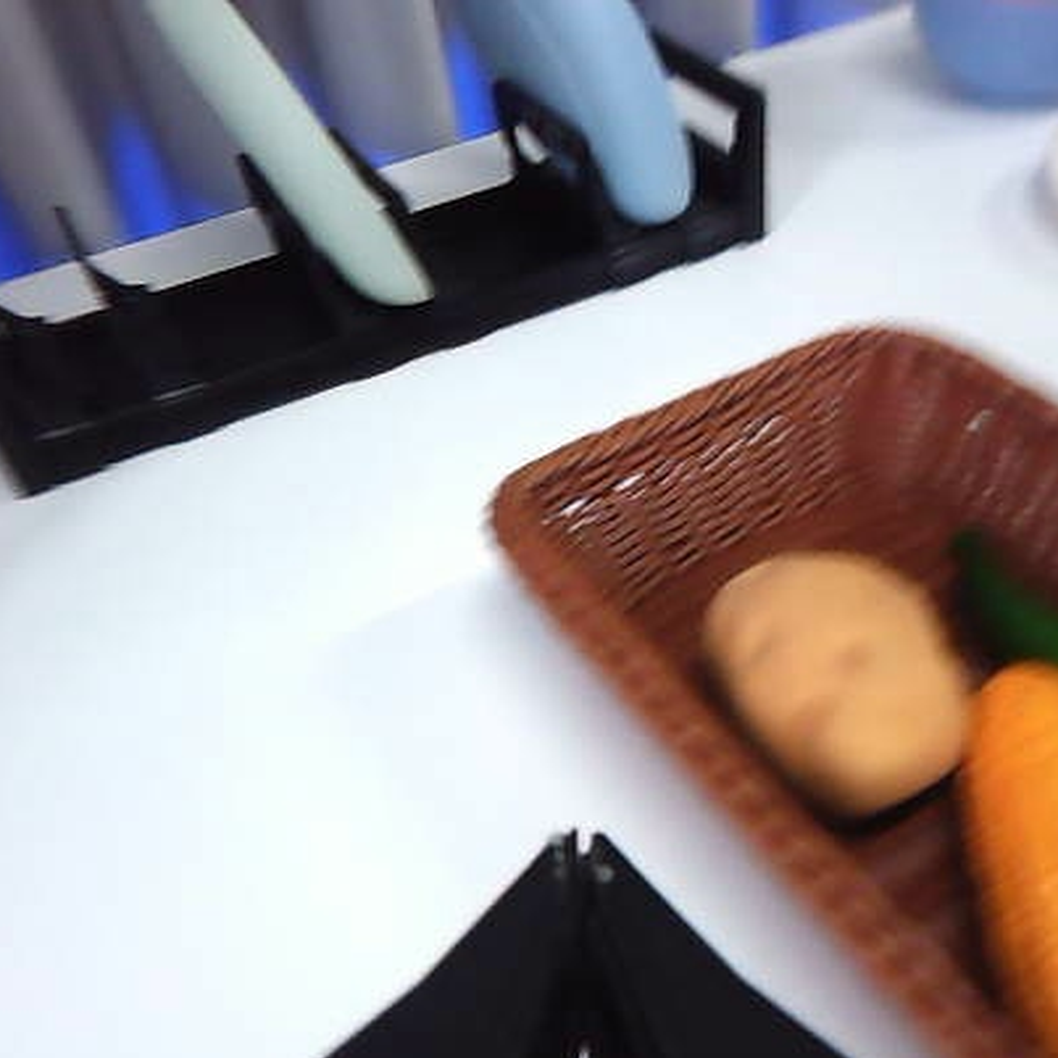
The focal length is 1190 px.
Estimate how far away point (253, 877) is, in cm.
38.8
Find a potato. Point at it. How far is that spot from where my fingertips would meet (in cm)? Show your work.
Where the fingertips would meet: at (579, 874), depth ≈ 13.3 cm
Potato: at (838, 669), depth ≈ 33.2 cm
Ahead = object depth − fingertip depth = 33.2 − 13.3 = 19.9 cm
Right of the fingertips ≈ 7.2 cm
Down from the fingertips ≈ -1.7 cm
Straight-line distance = √(ahead² + right² + down²) = √(19.9² + 7.2² + (-1.7)²) = 21.2 cm
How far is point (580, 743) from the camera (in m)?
0.414
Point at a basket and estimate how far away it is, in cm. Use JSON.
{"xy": [872, 440], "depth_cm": 46.2}
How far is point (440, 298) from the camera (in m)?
0.589
